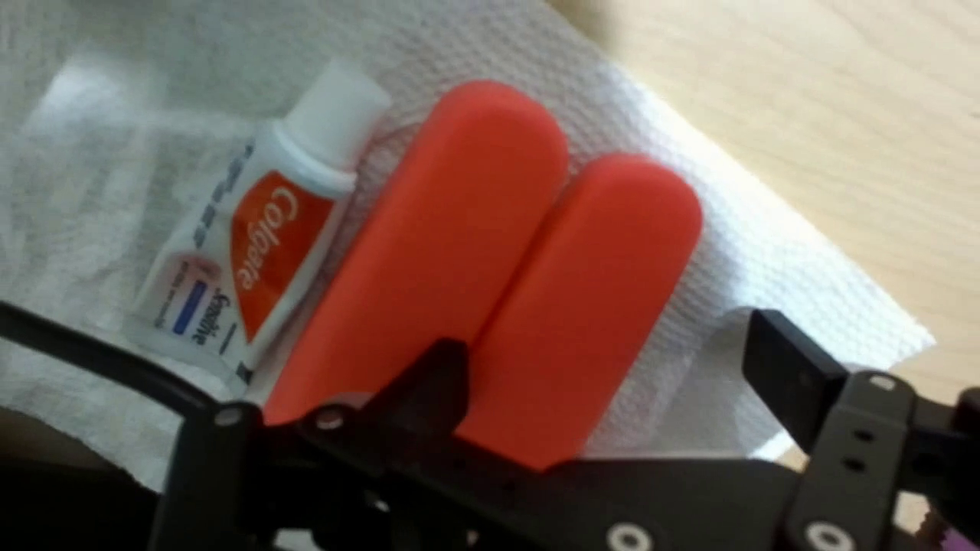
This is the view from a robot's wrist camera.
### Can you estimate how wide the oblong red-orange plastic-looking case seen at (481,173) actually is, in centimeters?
3.8 centimeters.

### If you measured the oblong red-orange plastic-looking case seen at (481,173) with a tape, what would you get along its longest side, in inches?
3.3 inches.

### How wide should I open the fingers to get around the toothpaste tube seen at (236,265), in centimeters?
3.2 centimeters.

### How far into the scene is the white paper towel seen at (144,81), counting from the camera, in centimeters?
13.8 centimeters.

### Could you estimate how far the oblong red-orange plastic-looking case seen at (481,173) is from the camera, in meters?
0.132 meters.

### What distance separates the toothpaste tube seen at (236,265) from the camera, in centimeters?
14.6 centimeters.

